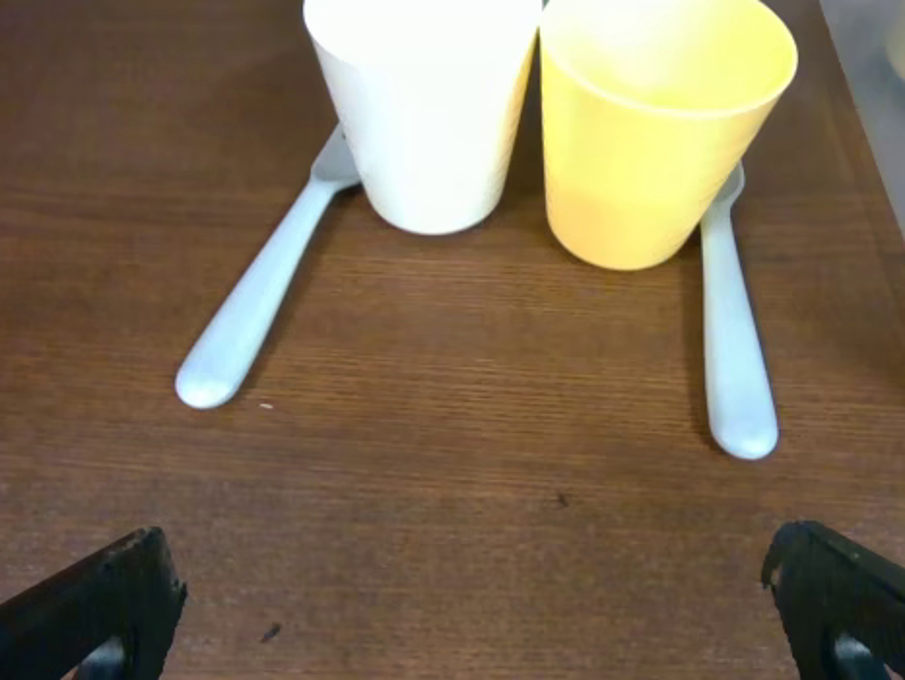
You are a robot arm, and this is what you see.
Need to align with the yellow cup at pixel (669, 55): what's my horizontal and vertical correction?
=> 6.6 cm right and 6.4 cm up
Say the move that gets the fingers lined up with the white cup at pixel (414, 98).
=> 2.0 cm left and 5.3 cm up
How far ahead of the fingertips, along the approach axis, is the white cup at pixel (414, 98)?
=> About 13.1 cm
Compute the distance along the gripper's forward axis from the finger tips to the yellow cup at pixel (669, 55).
=> About 17.4 cm
